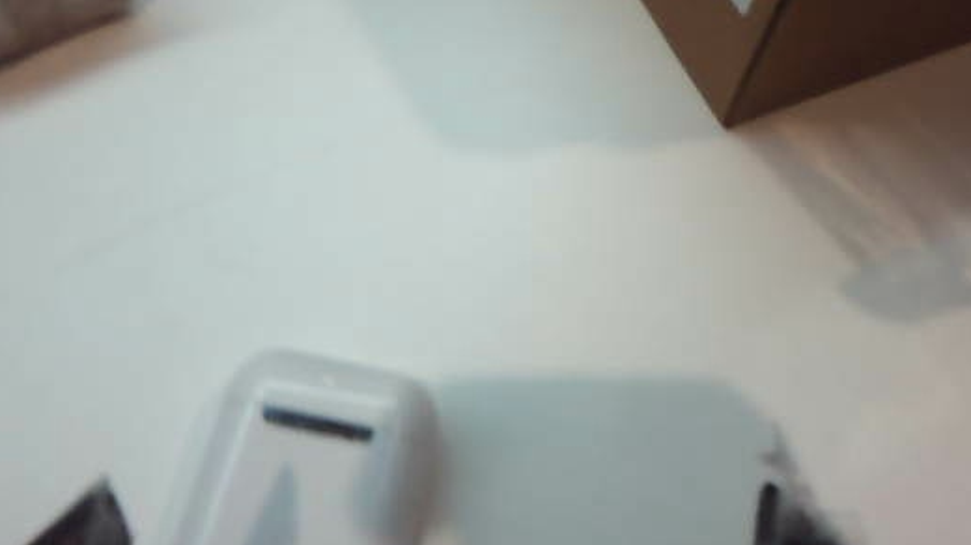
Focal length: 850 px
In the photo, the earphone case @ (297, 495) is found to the left of the gripper.
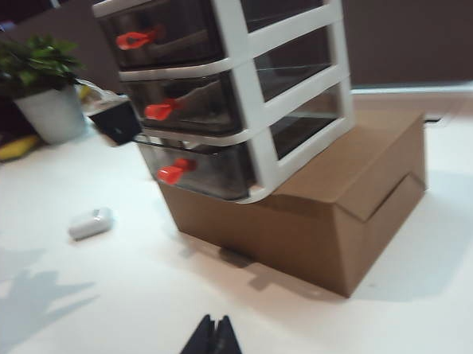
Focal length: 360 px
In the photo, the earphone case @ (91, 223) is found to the left of the gripper.
